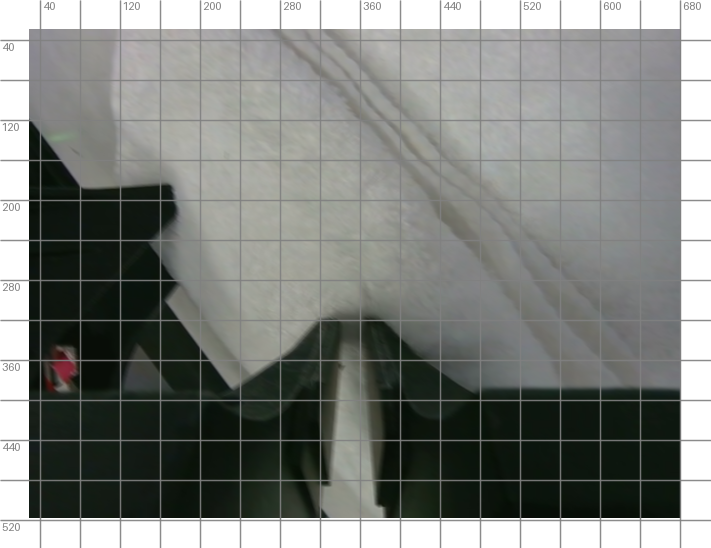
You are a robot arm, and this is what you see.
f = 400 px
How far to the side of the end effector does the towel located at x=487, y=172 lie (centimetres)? 4.6 centimetres right or so.
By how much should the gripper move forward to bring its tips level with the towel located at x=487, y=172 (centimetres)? Approximately 2.5 centimetres.
